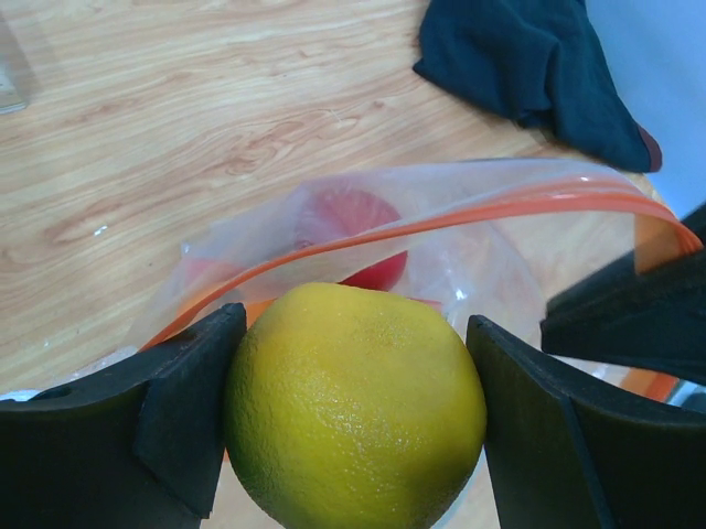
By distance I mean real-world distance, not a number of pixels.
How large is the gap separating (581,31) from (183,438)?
0.519m

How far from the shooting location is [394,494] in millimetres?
95

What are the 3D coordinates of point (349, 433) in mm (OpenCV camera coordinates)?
(-2, 37, 95)

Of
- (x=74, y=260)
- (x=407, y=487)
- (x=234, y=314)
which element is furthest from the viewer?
(x=74, y=260)

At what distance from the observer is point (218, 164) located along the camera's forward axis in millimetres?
335

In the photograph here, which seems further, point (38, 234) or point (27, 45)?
point (27, 45)

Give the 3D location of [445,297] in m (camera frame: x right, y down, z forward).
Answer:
(0.070, 0.024, 0.355)

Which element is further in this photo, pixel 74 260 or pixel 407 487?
pixel 74 260

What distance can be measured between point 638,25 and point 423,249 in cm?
39.9

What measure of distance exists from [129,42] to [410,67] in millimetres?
255

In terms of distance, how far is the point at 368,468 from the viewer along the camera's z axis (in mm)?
94

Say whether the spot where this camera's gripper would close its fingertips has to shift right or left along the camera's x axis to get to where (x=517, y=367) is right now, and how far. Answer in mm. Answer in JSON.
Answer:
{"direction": "right", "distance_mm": 39}

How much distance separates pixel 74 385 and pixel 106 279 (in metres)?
0.235

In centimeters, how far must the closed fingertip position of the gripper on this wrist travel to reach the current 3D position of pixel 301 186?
21.9

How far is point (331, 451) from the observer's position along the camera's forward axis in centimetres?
9.4

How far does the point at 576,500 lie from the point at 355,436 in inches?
1.75

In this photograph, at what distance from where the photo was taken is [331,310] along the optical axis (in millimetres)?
114

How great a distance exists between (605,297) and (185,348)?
0.100 metres

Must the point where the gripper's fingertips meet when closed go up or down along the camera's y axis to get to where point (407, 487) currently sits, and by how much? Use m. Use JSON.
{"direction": "down", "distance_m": 0.031}

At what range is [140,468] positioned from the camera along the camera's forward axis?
0.082 metres

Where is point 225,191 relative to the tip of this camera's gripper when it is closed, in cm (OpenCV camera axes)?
(-10.2, -7.8, 18.0)

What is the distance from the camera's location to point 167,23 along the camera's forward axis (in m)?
0.363

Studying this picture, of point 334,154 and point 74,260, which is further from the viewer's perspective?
point 334,154

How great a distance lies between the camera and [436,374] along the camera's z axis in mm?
108

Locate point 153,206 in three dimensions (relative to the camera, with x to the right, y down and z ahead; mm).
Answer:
(-148, -44, 308)

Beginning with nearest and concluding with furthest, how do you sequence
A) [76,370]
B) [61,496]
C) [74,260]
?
[61,496]
[76,370]
[74,260]

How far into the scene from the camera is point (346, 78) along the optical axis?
0.403 meters
